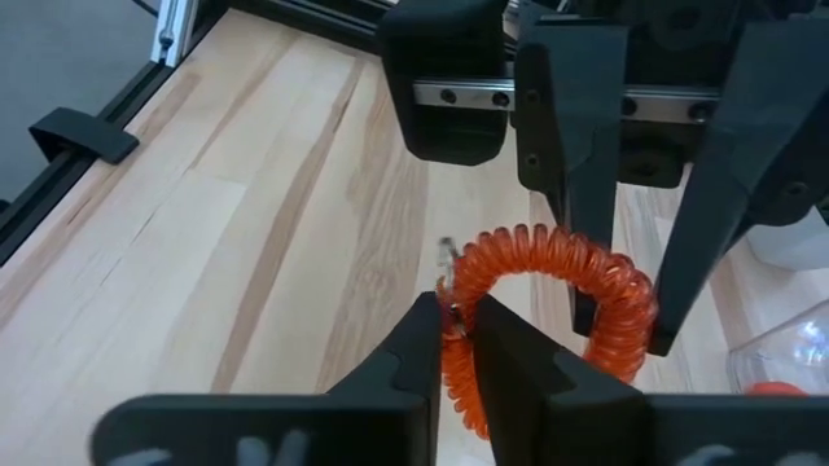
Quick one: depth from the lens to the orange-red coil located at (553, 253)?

~91 millimetres

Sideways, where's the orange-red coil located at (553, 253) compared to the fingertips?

Right 19 millimetres

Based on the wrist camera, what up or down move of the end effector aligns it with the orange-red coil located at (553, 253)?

Up 20 millimetres

